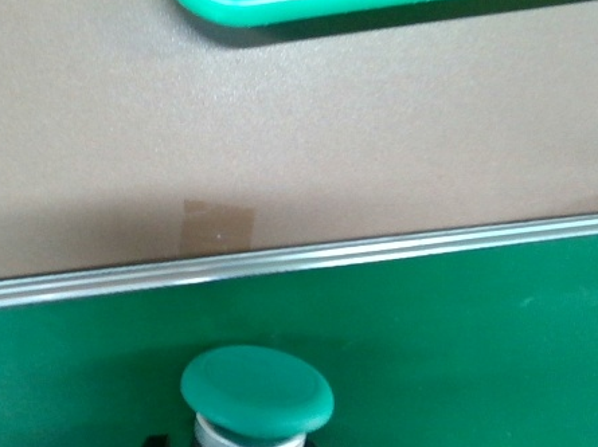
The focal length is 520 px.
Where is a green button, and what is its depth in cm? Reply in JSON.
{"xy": [257, 392], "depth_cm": 13.5}
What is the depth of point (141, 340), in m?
0.15
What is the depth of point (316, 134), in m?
0.21
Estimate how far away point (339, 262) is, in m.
0.15
